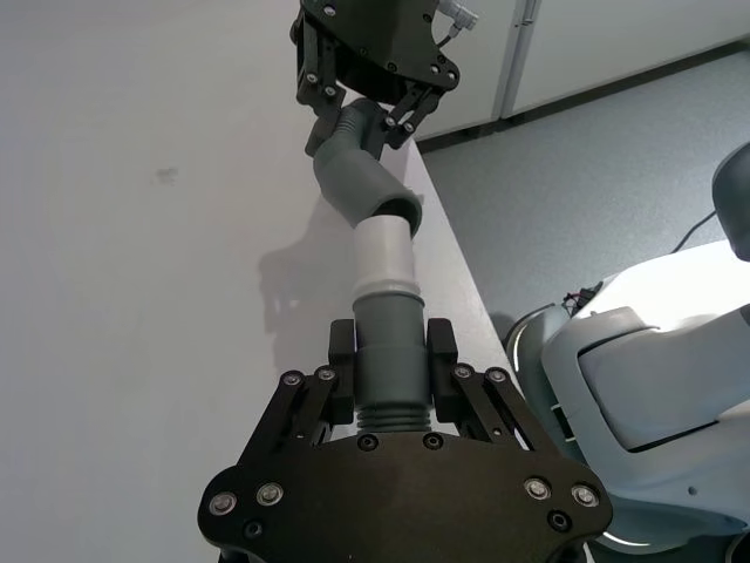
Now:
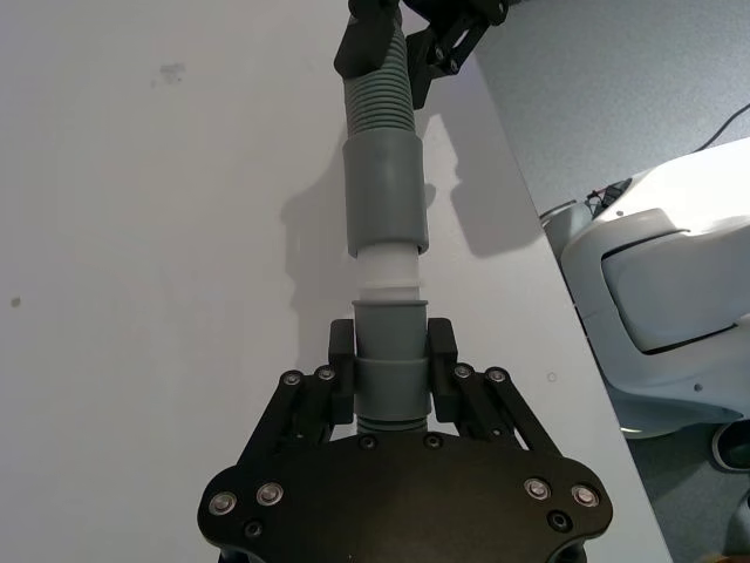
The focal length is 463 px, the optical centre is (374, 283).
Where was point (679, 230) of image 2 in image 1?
[648, 327]
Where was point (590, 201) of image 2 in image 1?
[566, 303]
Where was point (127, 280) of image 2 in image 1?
[101, 348]
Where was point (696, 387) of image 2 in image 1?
[690, 490]
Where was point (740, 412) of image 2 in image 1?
[743, 520]
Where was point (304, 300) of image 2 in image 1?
[263, 367]
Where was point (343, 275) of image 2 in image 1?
[302, 344]
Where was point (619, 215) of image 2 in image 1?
[591, 314]
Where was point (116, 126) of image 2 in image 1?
[112, 216]
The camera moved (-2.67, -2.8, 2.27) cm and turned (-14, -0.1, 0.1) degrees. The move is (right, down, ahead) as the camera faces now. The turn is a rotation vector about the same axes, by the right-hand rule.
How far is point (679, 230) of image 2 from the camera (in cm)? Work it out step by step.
Match in image 1: (648, 327)
Lens distortion: small
Corrected for the turn = (648, 327) rotated by (14, 0.1, -0.1) degrees = (651, 213)
Shift in x = 651 - 679 = -28 px
Pixels from centre = 651 - 374 = 277 px
Depth = (focal length * move right - pixels from centre * move ahead) / shift = (463 * (-2.67) - 277 * 2.27) / (-28) = (-1236.21 - 628.79) / (-28) = -1865 / (-28) = 66.6 cm
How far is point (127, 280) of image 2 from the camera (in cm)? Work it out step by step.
Match in image 1: (101, 348)
Lens distortion: small
Corrected for the turn = (101, 348) rotated by (14, 0.1, -0.1) degrees = (103, 235)
Shift in y = 235 - 280 = -45 px
Pixels from centre = 235 - 283 = -48 px
Depth = (focal length * move down - pixels from centre * move ahead) / shift = (463 * (-2.8) - (-48) * 2.27) / (-45) = (-1296.4 - (-108.96)) / (-45) = -1187.44 / (-45) = 26.4 cm
